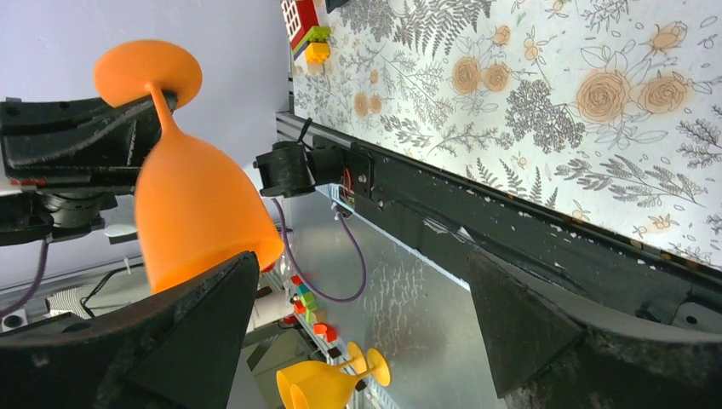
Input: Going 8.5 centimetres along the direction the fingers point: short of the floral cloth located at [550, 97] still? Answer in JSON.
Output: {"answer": true}
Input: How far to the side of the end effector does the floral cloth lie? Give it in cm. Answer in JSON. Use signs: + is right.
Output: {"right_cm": 17.2}
